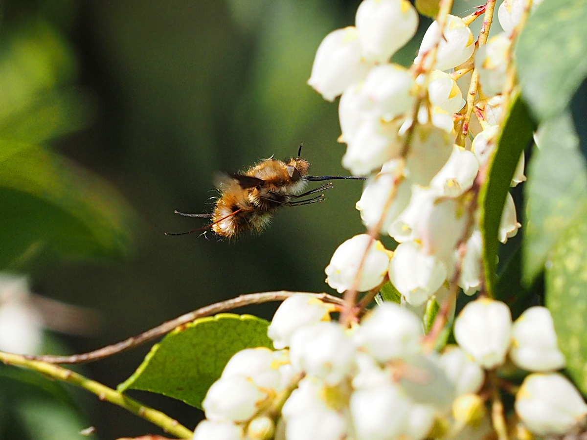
the flower bud seen at (338, 63) z-depth: 121mm
the green leaf seen at (502, 182) → the flower bud seen at (338, 63) length: 22mm
estimated depth of the green leaf seen at (502, 182): 117mm
distance camera to the spot at (397, 37): 118mm
depth of the spot at (543, 234): 111mm
true distance the spot at (543, 234) to the spot at (397, 37): 26mm
